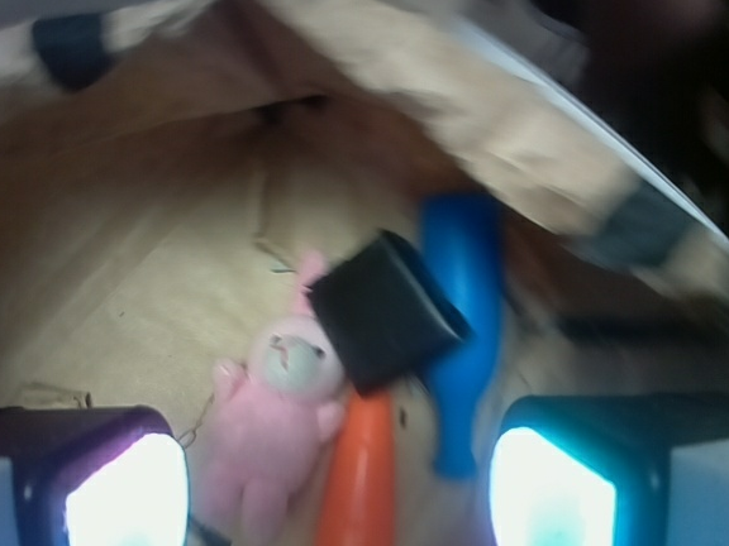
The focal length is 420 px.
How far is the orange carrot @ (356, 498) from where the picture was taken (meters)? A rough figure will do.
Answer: 0.15
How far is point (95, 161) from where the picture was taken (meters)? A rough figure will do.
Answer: 0.15
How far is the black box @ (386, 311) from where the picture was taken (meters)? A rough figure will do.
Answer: 0.15
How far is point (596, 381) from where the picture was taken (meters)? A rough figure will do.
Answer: 0.15
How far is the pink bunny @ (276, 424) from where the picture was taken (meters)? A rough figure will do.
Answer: 0.14
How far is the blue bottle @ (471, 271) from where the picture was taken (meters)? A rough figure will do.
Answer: 0.16
